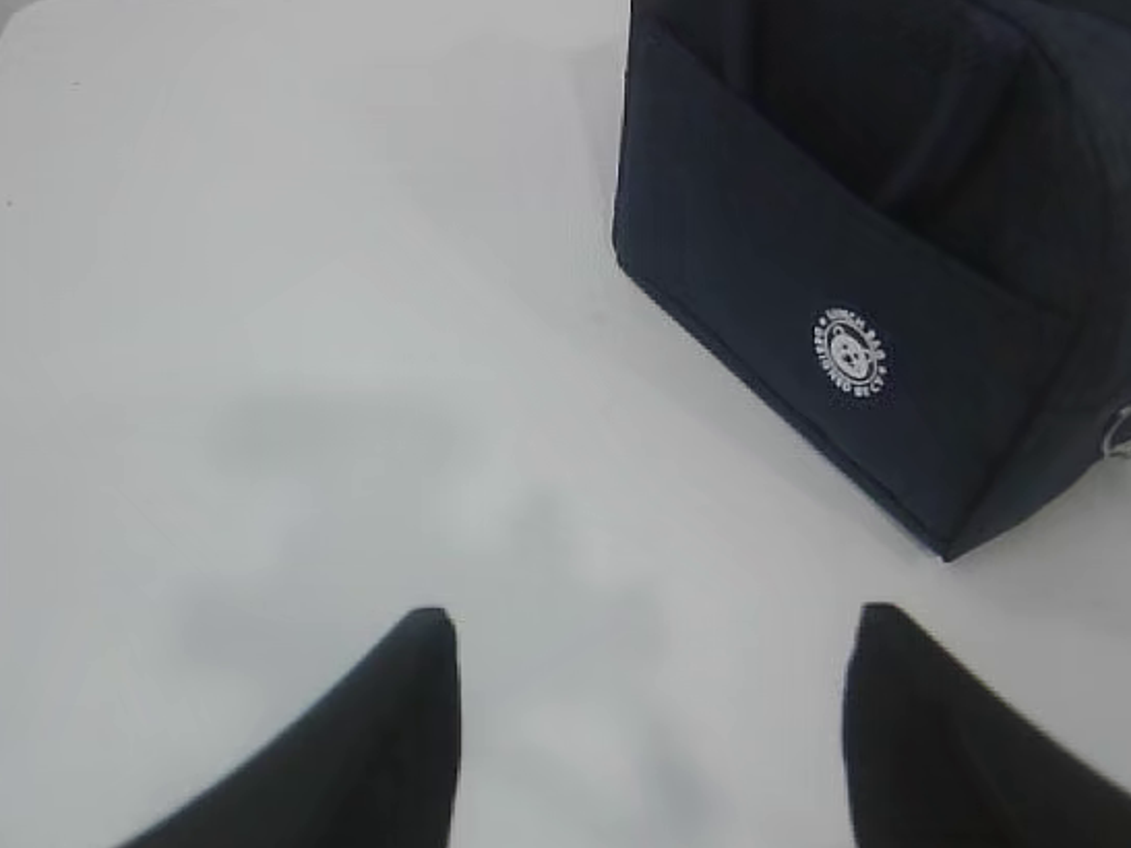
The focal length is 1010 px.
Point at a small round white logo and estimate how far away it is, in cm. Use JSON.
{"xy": [854, 346], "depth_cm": 35.9}
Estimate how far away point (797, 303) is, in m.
0.38
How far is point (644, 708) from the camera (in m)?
0.35
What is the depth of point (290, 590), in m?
0.38
